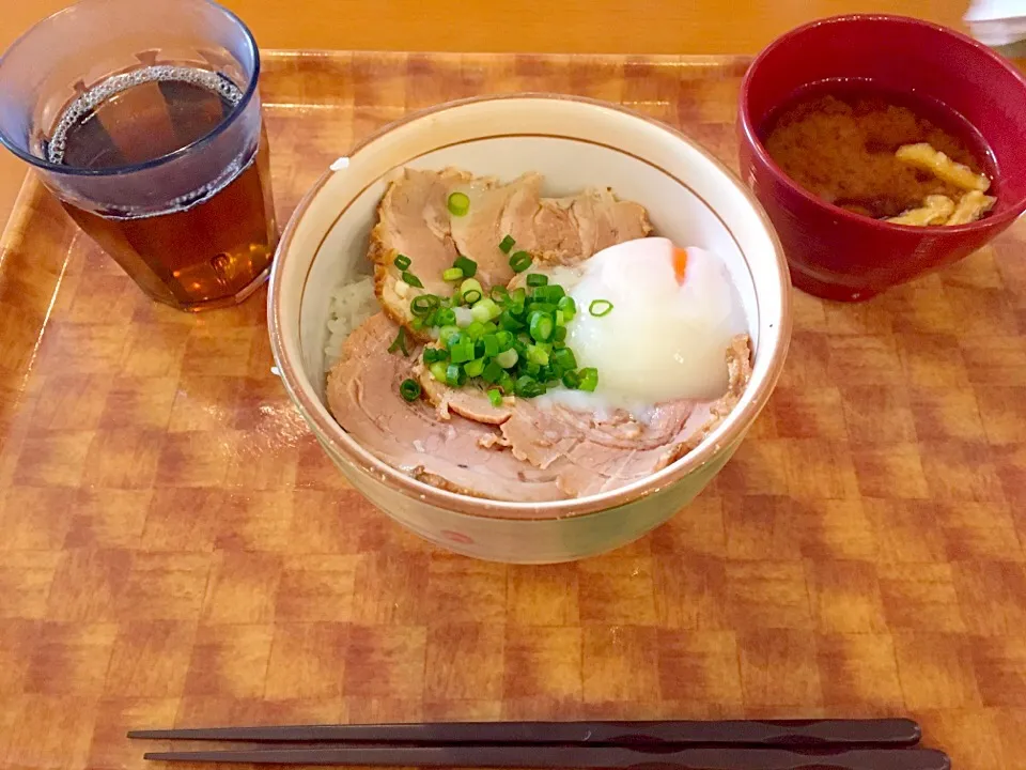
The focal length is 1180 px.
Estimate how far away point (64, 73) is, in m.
0.395
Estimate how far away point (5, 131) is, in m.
0.369
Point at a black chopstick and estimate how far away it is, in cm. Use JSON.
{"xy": [572, 735], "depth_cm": 32.6}
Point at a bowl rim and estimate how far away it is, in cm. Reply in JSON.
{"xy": [515, 507], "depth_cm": 29.7}
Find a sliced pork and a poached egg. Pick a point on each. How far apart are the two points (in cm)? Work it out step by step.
Sliced pork: at (590, 434), depth ≈ 34.5 cm
Poached egg: at (652, 321), depth ≈ 36.3 cm
Difference across the image ≈ 4.0 cm
Depth difference = 36.3 - 34.5 = 1.8 cm
Total distance = √(difference across the image² + depth difference²) = √(4.0² + 1.8²) = 4.4 cm
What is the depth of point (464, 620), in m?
0.349
